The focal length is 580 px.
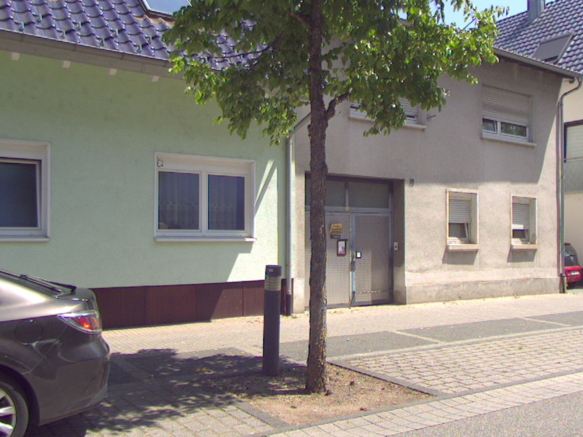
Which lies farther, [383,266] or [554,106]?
[554,106]

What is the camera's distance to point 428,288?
541 inches

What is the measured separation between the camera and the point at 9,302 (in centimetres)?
392

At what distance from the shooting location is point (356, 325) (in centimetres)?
989

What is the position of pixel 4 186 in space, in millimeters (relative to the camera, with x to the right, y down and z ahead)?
(-4323, -469, 8443)

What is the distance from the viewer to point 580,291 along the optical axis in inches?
641

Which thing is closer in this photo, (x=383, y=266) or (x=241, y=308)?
(x=241, y=308)

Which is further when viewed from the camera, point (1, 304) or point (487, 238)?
point (487, 238)

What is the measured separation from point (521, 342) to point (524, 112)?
9.50 m

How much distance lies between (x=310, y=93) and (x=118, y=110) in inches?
175

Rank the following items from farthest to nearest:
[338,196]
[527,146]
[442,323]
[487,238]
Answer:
[527,146], [487,238], [338,196], [442,323]

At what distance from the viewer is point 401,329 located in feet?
31.4

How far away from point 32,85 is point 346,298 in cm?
761

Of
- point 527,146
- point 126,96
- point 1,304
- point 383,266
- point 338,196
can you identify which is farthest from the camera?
point 527,146

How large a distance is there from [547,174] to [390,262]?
6436 mm

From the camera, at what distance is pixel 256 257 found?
1081 centimetres

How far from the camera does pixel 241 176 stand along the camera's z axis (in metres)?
10.8

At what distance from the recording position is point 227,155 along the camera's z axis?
10.5m

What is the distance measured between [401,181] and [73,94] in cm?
751

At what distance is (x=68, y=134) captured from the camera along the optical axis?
8803 mm

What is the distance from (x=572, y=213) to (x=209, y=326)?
600 inches

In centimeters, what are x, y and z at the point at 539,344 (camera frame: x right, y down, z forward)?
(354, 174, 849)

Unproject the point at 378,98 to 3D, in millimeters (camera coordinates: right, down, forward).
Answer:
(1124, -1510, 7651)
